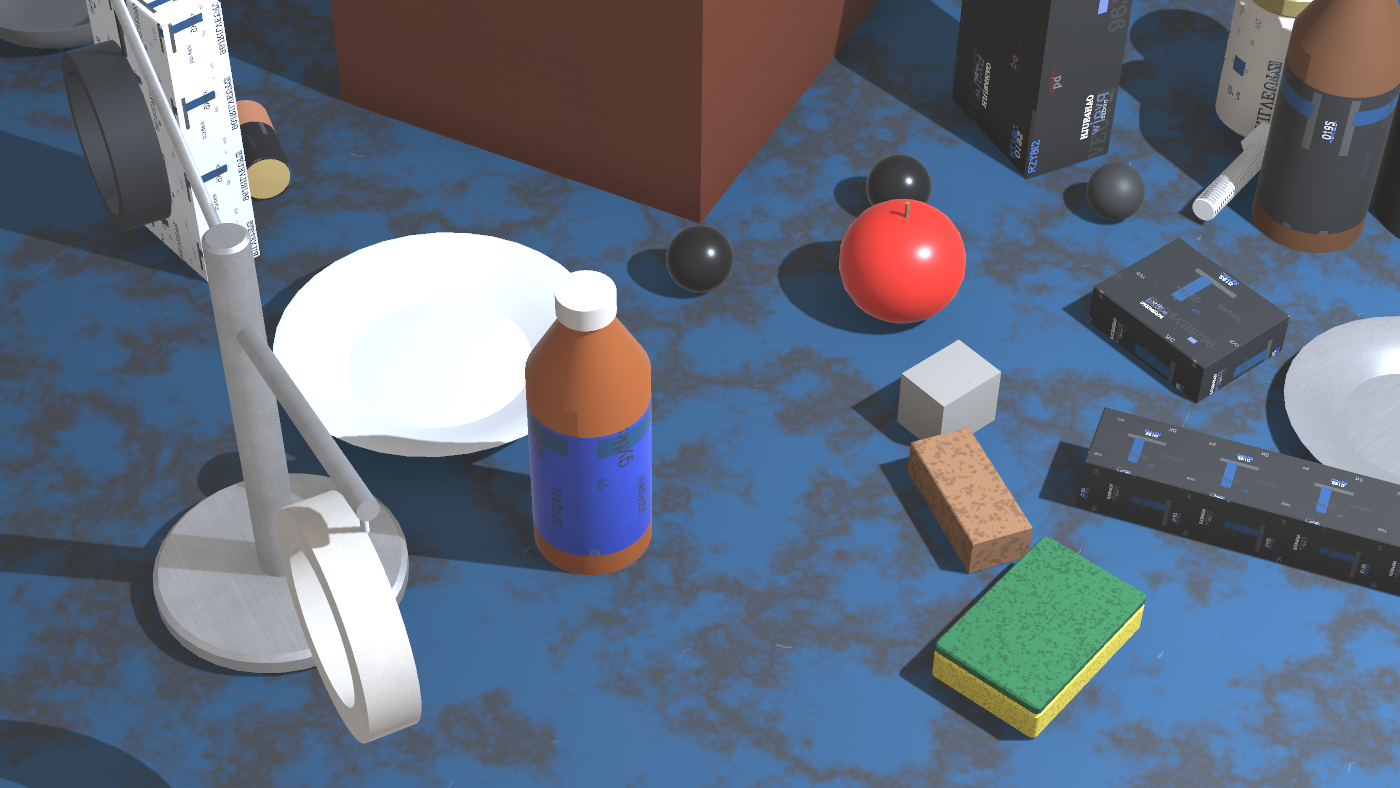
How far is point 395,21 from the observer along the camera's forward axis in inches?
58.02

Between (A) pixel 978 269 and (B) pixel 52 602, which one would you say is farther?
(A) pixel 978 269

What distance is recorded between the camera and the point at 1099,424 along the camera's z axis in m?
1.289

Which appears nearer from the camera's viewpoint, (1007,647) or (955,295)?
(1007,647)

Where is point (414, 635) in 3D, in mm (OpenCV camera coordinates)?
(-146, 124, 1226)

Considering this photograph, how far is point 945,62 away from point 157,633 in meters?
0.661

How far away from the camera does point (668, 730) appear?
46.62 inches

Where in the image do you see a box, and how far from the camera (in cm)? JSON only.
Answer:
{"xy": [969, 500], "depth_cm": 126.5}

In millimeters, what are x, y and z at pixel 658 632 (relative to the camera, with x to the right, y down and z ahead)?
(-21, 123, 1229)

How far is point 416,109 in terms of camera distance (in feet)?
4.973

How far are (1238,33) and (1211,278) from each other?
188 millimetres

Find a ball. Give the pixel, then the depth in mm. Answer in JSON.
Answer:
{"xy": [699, 258], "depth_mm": 1387}

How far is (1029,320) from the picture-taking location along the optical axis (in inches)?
55.17

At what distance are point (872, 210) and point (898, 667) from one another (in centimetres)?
29.3

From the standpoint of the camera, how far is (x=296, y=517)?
102.1 centimetres

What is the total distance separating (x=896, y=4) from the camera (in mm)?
1627

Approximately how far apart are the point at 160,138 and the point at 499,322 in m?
0.220

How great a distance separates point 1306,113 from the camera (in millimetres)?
1384

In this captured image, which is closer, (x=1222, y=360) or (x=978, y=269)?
(x=1222, y=360)
